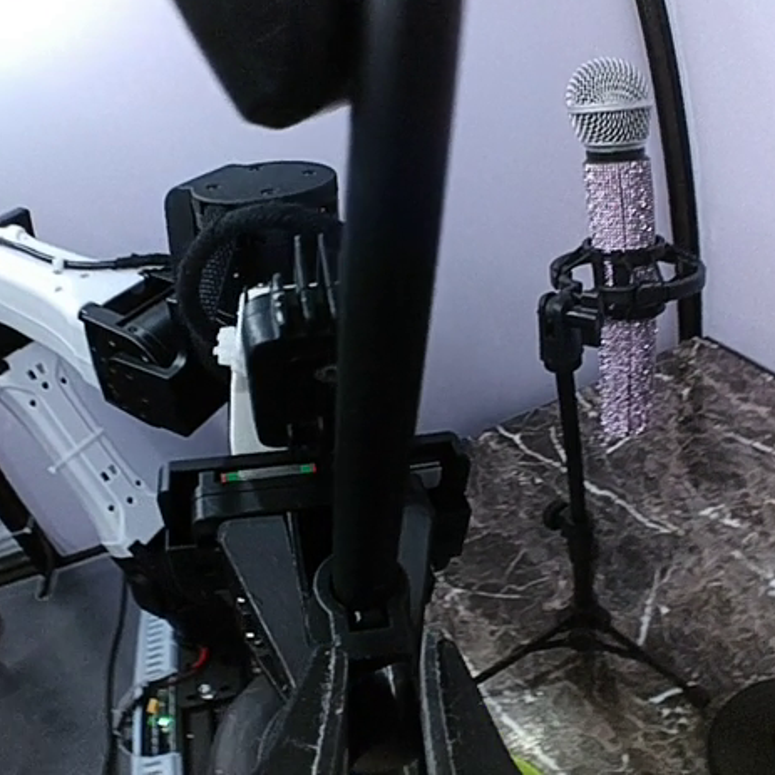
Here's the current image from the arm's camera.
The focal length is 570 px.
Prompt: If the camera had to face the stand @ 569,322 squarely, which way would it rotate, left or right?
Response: Right

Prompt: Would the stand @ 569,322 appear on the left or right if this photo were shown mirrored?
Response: Left

